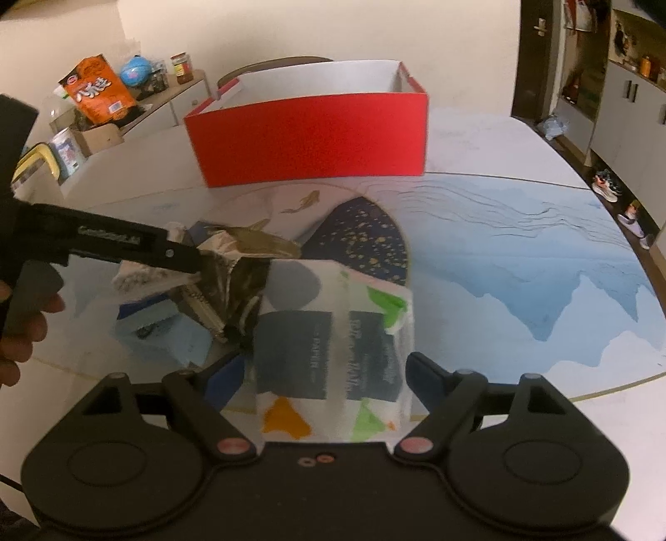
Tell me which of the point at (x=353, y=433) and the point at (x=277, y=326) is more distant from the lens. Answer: the point at (x=277, y=326)
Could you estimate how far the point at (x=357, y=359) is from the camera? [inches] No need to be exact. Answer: 6 in
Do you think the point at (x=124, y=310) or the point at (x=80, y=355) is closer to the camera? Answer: the point at (x=124, y=310)
